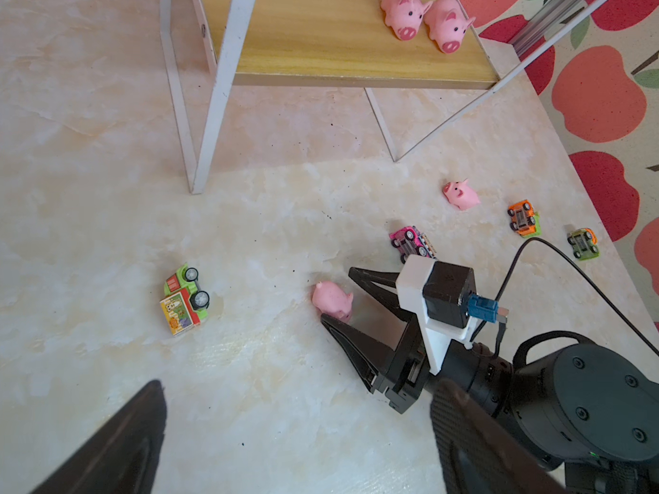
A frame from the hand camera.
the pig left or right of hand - Right
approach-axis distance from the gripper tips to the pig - 7.7 inches
